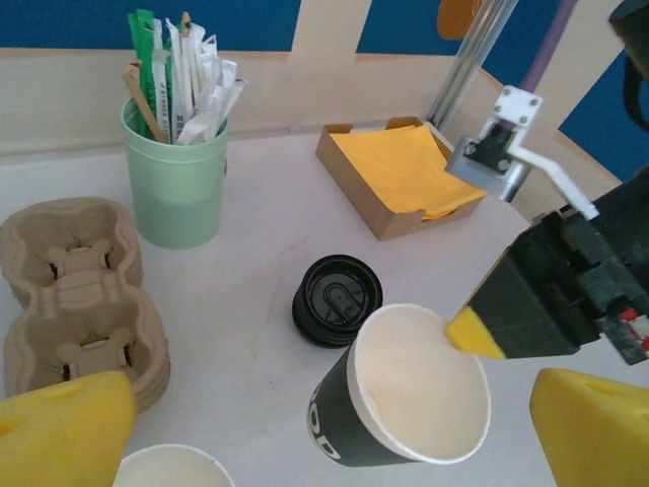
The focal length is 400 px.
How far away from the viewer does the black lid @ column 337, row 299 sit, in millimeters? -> 442 mm
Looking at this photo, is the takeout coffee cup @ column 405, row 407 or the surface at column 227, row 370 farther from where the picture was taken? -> the surface at column 227, row 370
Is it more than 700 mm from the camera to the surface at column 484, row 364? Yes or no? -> no
